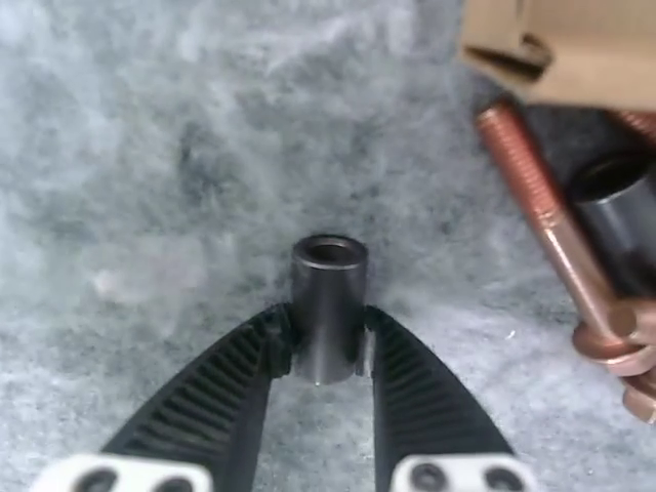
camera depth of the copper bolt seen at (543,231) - 11.0 centimeters.
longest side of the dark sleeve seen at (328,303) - 4.0 centimeters.
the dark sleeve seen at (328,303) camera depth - 11.2 centimeters.
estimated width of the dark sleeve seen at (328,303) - 1.9 centimeters.
